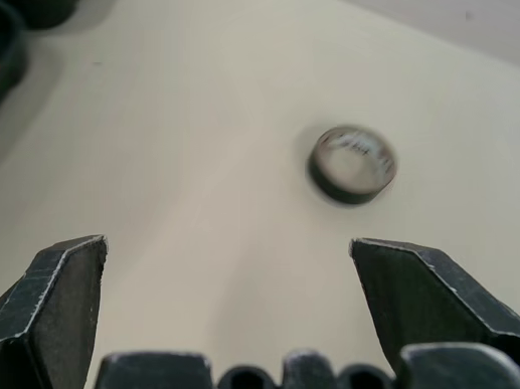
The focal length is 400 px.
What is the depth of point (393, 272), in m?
0.084
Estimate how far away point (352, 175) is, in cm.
25.4
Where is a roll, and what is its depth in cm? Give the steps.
Location: (353, 164)
Edge pixels: (322, 134), (379, 191)
Size in the image = √((379 - 322)² + (191 - 134)²) = 81 px
Physical size ≈ 5.1 cm
Distance from the camera = focal length × physical size / size in the image = 400 × 5.1 / 81 = 25.2 cm
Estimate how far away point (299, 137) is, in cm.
27.5
